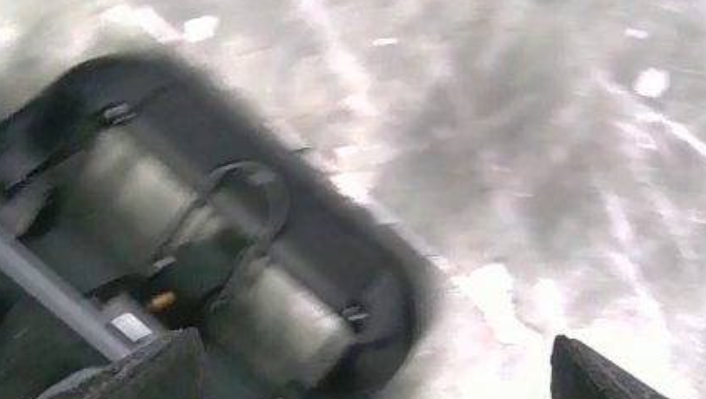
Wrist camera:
- How far away from the viewer does pixel (181, 181) sit in inches?
- Around 9.0 inches.
- distance from camera to pixel (96, 163) in inches?
- Around 10.1 inches.
- Can you tell how far pixel (324, 150) is from the camera in inches?
- Around 9.4 inches.
- Estimate the distance between the camera and pixel (351, 386). (in inches)
- Around 8.4 inches.
